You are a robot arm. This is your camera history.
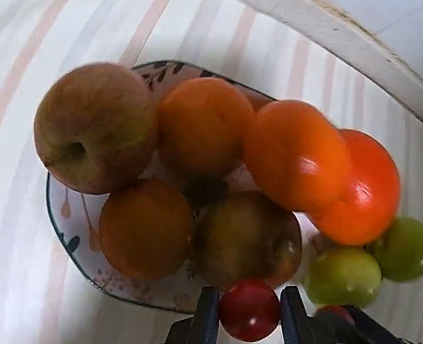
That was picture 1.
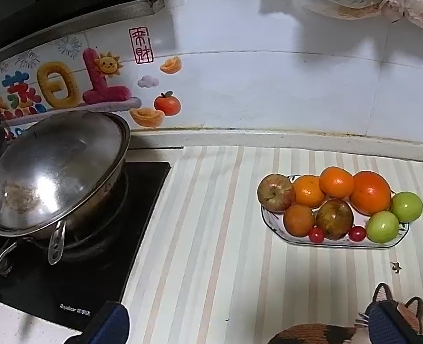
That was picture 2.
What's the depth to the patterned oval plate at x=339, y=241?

457 millimeters

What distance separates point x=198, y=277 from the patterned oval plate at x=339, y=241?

244 millimeters

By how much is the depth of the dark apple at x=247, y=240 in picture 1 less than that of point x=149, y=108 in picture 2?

522 millimeters

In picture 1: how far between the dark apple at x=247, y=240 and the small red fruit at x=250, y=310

48 millimeters

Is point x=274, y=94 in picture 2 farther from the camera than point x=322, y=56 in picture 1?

yes

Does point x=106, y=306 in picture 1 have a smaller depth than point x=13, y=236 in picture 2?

yes

